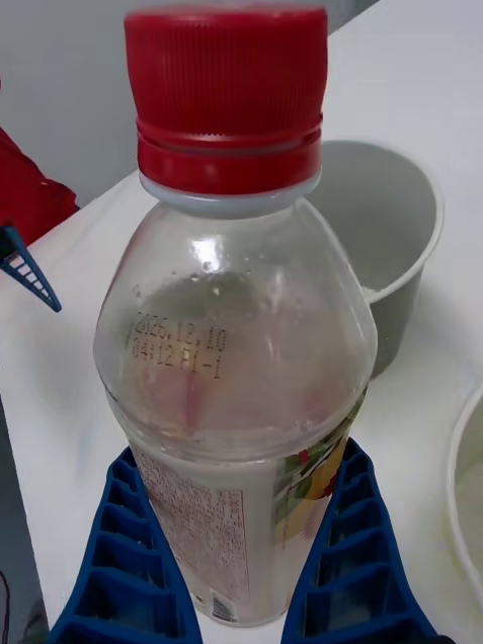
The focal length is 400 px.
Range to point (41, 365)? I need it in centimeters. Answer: 66.1
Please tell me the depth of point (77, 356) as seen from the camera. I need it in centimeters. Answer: 64.8
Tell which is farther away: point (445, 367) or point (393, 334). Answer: point (445, 367)
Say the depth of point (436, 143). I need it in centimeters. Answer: 65.4
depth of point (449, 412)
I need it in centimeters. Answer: 45.5
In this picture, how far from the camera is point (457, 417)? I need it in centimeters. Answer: 44.9
